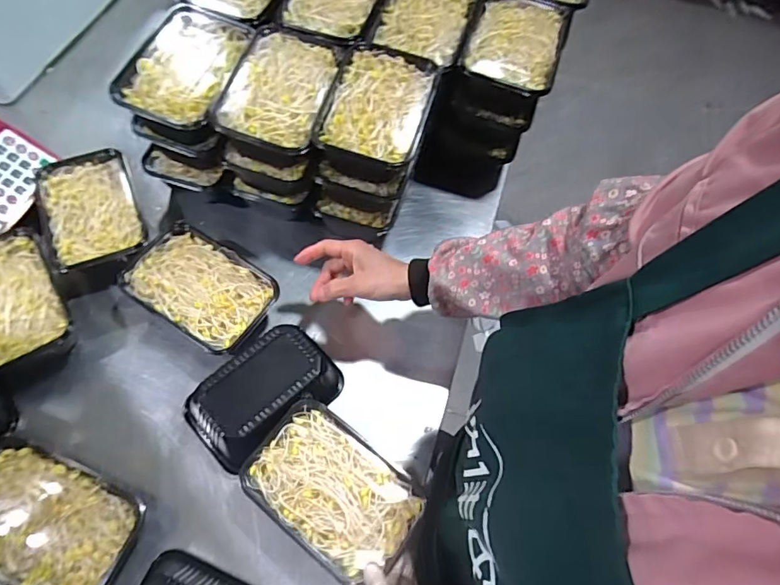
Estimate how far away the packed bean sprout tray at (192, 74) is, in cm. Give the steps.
Edge pixels: (211, 14), (153, 116)
True size ≈ 14.9 cm
Size in pixels = √((211 - 153)² + (116 - 14)²) = 117 px
Focal length ≈ 490 px
Depth = focal length × true size / size in pixels = 490 × 14.9 / 117 = 62.4 cm
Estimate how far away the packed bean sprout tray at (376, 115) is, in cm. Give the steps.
Edge pixels: (394, 51), (354, 177)
True size ≈ 16.6 cm
Size in pixels = √((394 - 354)² + (177 - 51)²) = 132 px
Depth = focal length × true size / size in pixels = 490 × 16.6 / 132 = 61.6 cm
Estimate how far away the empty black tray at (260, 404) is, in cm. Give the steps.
Edge pixels: (201, 441), (322, 349)
True size ≈ 18.2 cm
Size in pixels = √((322 - 201)² + (441 - 349)²) = 152 px
Depth = focal length × true size / size in pixels = 490 × 18.2 / 152 = 58.7 cm
